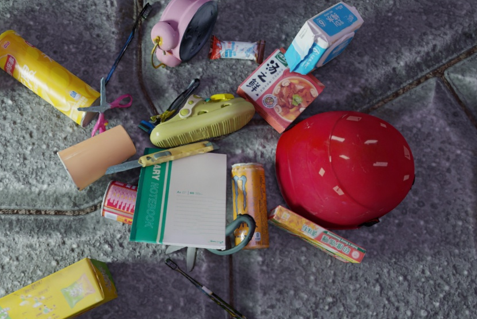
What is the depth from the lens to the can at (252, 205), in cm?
90.7
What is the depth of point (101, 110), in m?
0.918
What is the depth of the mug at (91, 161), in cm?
92.2
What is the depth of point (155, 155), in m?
0.912
